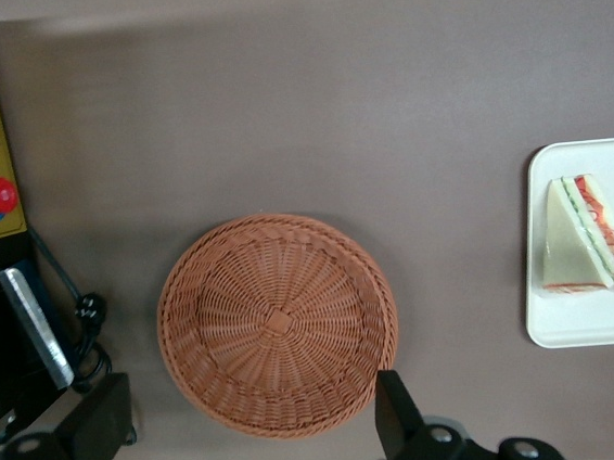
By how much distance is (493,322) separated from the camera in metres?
0.557

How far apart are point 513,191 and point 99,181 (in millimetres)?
525

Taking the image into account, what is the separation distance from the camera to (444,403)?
58.1cm

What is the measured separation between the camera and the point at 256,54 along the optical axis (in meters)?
0.504

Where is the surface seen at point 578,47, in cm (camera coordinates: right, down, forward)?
(31.7, -21.3, 49.0)

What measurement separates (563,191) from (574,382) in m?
0.269

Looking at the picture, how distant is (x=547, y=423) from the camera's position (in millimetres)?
582

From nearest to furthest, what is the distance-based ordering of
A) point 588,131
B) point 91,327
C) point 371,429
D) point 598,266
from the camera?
point 598,266 → point 588,131 → point 91,327 → point 371,429

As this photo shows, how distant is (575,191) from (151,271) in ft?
1.783

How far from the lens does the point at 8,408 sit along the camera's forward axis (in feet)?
1.555

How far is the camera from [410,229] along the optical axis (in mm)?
537

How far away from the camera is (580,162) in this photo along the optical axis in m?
0.512

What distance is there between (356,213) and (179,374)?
30.2cm

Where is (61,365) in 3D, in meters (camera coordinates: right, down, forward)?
(-0.283, 0.156, 0.481)

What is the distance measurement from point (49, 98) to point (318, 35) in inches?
13.38

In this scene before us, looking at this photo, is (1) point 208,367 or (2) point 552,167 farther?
(1) point 208,367

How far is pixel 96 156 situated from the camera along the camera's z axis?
53.2cm

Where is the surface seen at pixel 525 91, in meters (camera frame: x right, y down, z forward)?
(0.261, -0.165, 0.501)

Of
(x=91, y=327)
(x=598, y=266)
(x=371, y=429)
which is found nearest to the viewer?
(x=598, y=266)

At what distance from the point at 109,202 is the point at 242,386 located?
303 millimetres

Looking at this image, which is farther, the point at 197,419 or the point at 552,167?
the point at 197,419

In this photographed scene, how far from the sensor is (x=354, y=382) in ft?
1.781

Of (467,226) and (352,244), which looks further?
(467,226)
